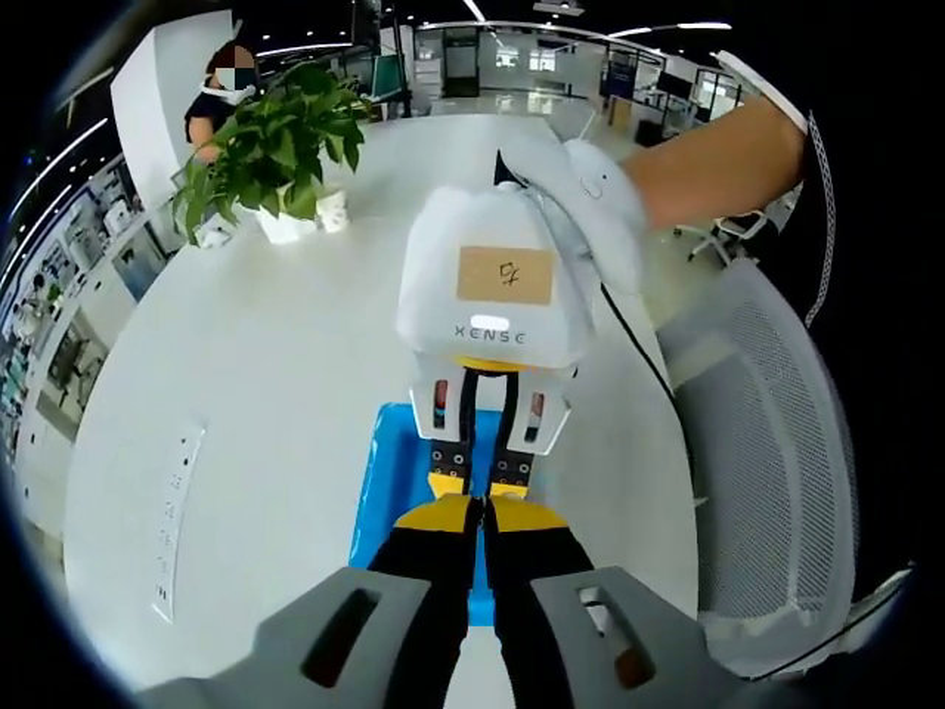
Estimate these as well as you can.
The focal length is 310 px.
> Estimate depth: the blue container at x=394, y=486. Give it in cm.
approx. 25.2 centimetres
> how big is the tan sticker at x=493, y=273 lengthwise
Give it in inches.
approx. 1.0 inches
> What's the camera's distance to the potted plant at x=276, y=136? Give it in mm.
approx. 292 millimetres
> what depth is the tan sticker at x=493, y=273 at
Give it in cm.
approx. 8.0 centimetres
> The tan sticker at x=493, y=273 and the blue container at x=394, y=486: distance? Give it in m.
approx. 0.233 metres
